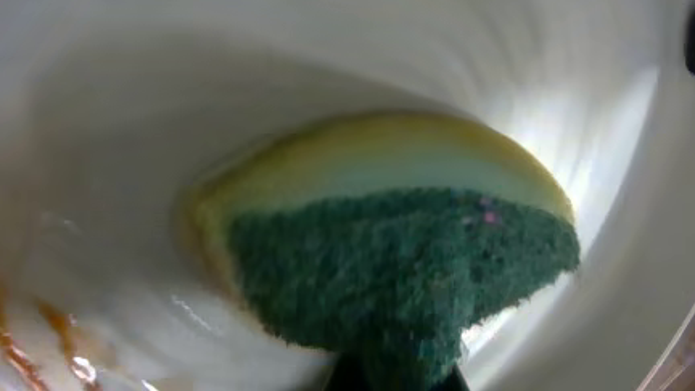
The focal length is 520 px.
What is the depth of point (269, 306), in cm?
7.7
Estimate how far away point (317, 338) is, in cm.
7.6
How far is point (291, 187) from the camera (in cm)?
7.9
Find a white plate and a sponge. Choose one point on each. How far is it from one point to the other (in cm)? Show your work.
White plate: at (139, 18), depth ≈ 6.6 cm
Sponge: at (383, 229), depth ≈ 7.5 cm
Difference in the image plane ≈ 4.1 cm
Depth difference = 7.5 - 6.6 = 0.9 cm
Straight-line distance = √(difference in the image plane² + depth difference²) = √(4.1² + 0.9²) = 4.2 cm
